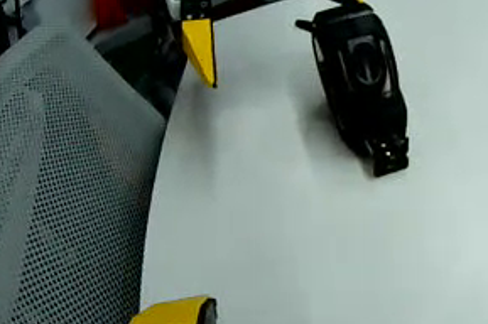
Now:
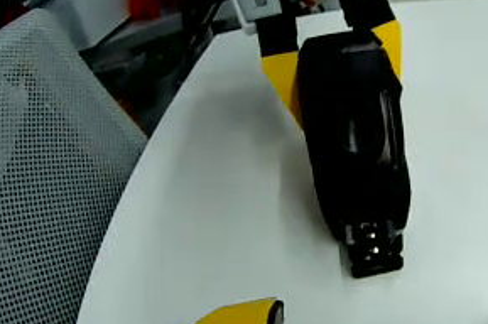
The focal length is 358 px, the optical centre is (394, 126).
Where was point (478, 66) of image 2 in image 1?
[440, 27]
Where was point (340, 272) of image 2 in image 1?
[364, 177]
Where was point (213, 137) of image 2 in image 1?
[232, 108]
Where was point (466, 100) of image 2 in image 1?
[434, 54]
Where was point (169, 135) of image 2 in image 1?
[189, 114]
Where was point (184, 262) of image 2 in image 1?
[237, 201]
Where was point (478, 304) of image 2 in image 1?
[469, 187]
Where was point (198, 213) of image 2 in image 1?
[238, 164]
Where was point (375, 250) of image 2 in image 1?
[388, 154]
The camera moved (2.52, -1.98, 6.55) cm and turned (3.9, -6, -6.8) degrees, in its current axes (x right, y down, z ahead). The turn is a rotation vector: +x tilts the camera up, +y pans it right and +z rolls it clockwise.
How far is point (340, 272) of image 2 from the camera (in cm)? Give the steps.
Same point in image 1: (364, 177)
Lens distortion: too large to triangulate
Depth: about 15.7 cm
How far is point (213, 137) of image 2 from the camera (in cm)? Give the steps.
Same point in image 1: (232, 108)
Lens distortion: too large to triangulate
Depth: about 24.9 cm
